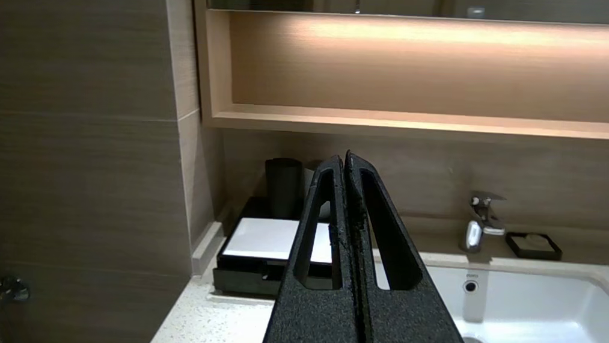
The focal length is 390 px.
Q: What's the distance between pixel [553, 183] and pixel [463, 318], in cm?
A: 35.1
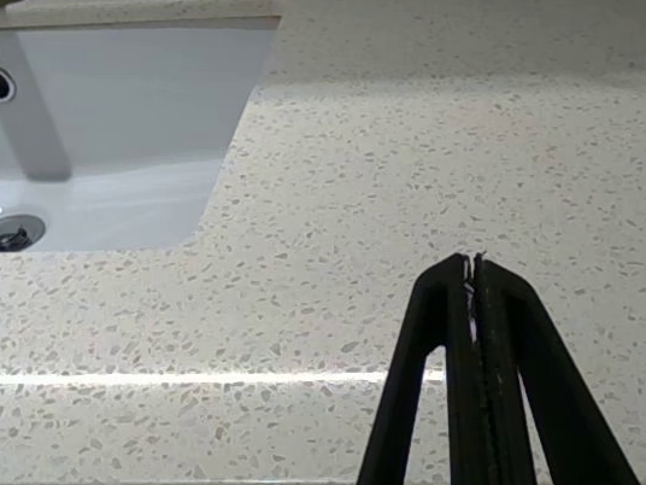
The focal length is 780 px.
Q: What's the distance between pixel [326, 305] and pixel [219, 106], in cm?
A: 35.3
